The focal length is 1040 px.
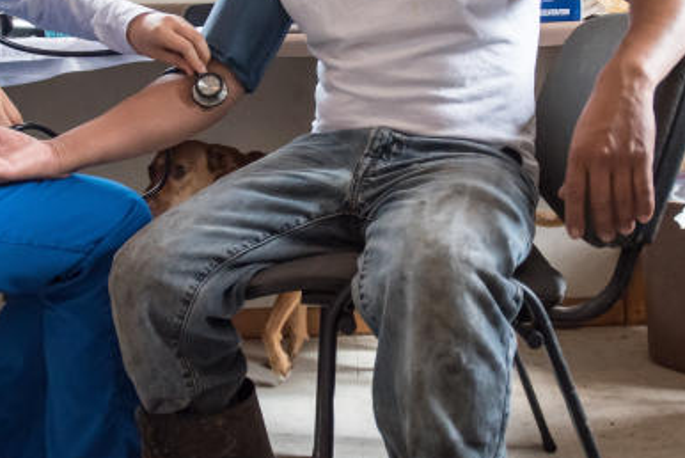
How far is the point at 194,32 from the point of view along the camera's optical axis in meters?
1.33

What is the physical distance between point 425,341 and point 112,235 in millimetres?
449

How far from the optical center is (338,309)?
110 centimetres

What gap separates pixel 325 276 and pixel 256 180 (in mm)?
174

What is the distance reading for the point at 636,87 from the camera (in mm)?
985

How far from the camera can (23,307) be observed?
132cm

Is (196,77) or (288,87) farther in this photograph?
(288,87)

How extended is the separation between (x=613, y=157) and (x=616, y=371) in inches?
46.6

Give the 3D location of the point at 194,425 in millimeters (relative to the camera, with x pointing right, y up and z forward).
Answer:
(-159, -210, 1137)

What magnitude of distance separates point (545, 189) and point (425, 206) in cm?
22

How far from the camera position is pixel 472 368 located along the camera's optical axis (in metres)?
0.95

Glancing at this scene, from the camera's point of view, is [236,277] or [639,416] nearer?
[236,277]

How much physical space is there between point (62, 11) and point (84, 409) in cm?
55

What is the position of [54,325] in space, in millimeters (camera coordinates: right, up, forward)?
(-336, -111, 1228)

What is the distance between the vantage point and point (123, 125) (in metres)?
1.30

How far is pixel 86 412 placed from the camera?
4.08 ft

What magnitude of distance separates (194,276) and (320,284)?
133 mm

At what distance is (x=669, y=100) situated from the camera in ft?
3.34

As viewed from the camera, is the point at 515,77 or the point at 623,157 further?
the point at 515,77

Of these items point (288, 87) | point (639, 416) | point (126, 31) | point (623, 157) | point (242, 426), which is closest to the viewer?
point (623, 157)

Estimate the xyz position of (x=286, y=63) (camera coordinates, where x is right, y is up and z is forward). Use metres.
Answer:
(-0.13, 0.38, 2.35)

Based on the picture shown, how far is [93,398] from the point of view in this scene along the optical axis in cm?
124

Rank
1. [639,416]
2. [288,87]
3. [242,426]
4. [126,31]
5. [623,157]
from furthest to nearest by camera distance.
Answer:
1. [288,87]
2. [639,416]
3. [126,31]
4. [242,426]
5. [623,157]
